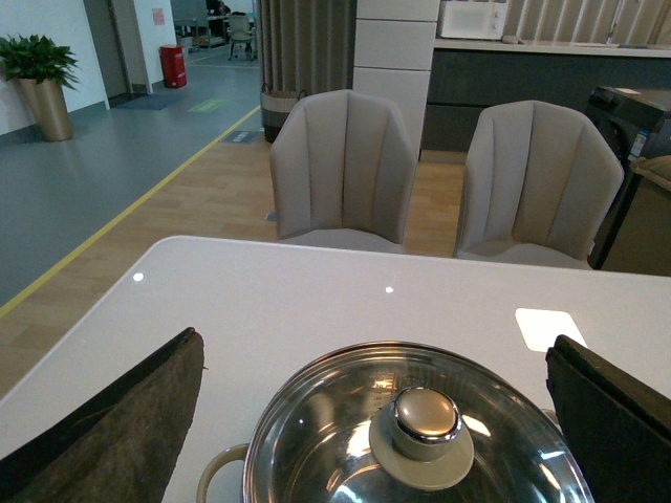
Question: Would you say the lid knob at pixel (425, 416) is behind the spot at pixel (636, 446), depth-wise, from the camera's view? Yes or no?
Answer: Yes

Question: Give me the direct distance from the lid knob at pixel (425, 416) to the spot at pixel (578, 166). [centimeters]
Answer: Roughly 127.6 centimeters.

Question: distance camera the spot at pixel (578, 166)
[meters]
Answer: I'd estimate 1.268 meters.

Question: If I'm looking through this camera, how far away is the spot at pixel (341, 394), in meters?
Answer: The depth is 0.382 meters.

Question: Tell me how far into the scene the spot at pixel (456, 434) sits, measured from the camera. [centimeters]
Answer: I'd say 25.4 centimeters.

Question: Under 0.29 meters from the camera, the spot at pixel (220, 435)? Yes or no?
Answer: No

